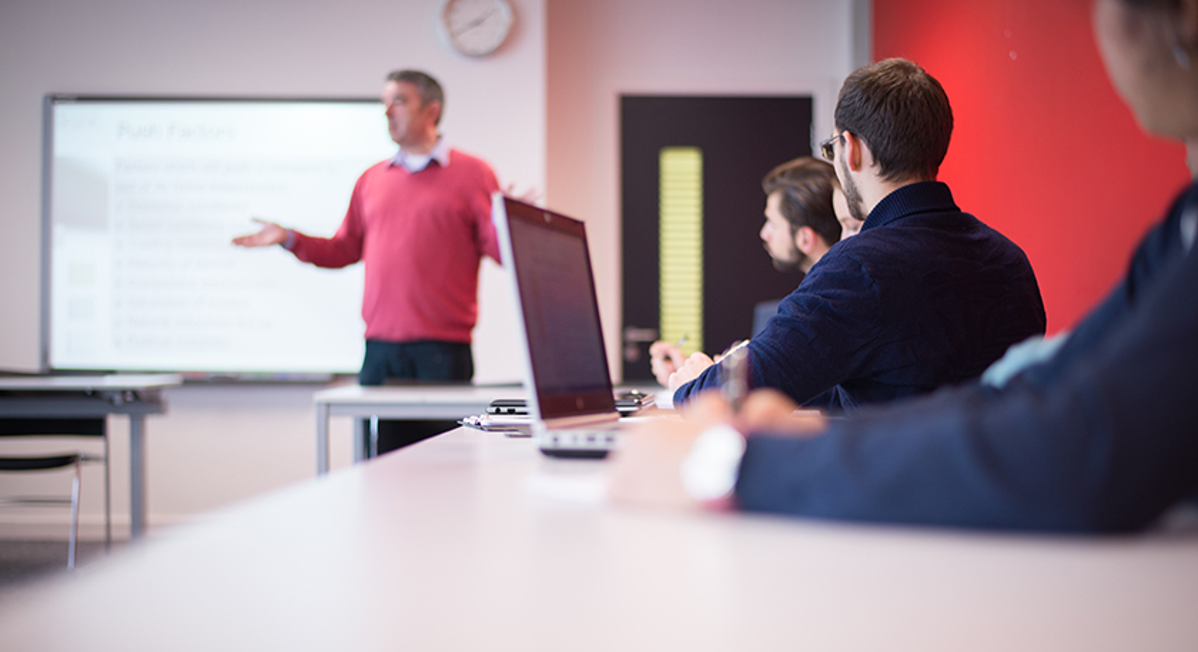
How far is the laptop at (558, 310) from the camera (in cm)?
117.8
